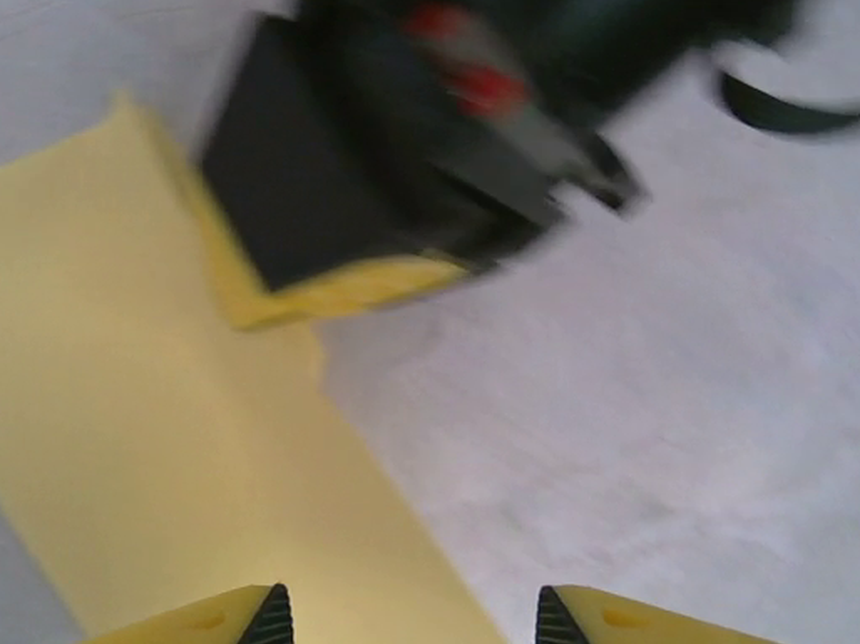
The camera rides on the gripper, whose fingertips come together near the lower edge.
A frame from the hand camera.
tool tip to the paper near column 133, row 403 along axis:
3.8 inches.
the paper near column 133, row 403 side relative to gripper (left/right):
Left.
